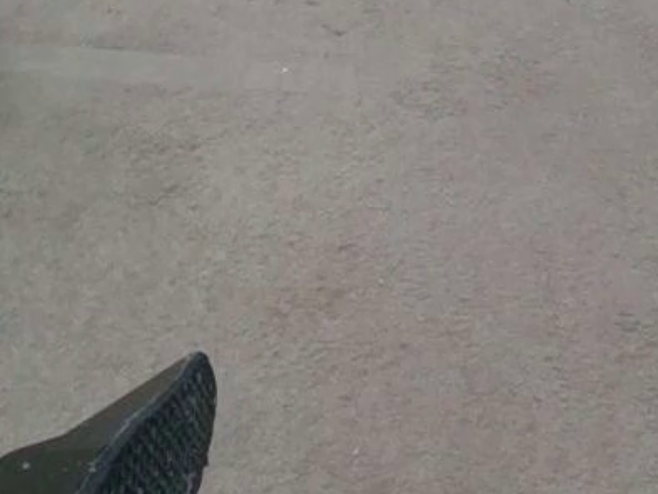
What's the distance to the surface at (334, 284) from the camera position in metres? Roughly is fine.
=> about 0.52 metres
Can you tell how far the surface at (99, 124) is from the camera in metres? Roughly is fine.
=> about 0.67 metres
What's the z-distance of the surface at (264, 488) from the camera in metres? Roughly is fine.
=> about 0.42 metres
Of the surface at (24, 142) and the surface at (151, 246), which has the smaller depth?
=> the surface at (151, 246)
I need to know which of the surface at (186, 4) and the surface at (435, 272) is farther from the camera.
=> the surface at (186, 4)
